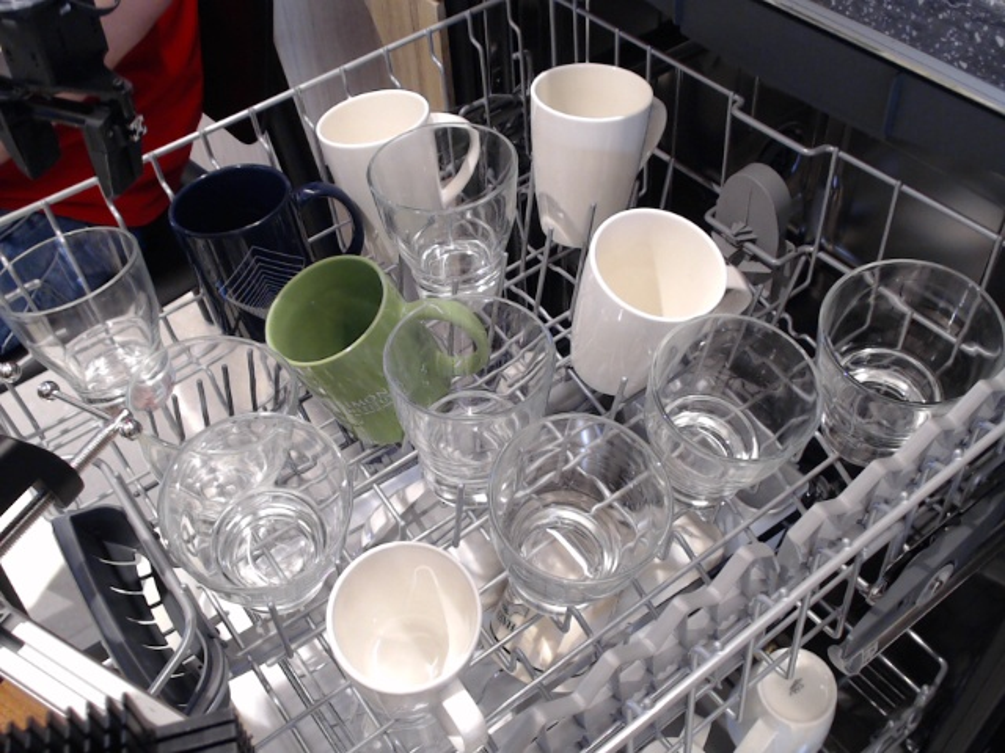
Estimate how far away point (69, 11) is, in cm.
50.3
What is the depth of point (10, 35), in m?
0.49
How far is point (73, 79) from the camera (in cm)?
52.0
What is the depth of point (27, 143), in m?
0.56
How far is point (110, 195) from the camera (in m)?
0.55
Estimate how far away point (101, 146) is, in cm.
52.0
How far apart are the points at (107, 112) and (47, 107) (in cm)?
5.7
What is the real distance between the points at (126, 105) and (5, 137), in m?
0.09
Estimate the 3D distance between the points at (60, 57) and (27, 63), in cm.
1.7
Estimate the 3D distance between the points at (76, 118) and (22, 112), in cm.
3.6
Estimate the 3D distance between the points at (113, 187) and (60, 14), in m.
0.09
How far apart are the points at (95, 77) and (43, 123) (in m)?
0.04
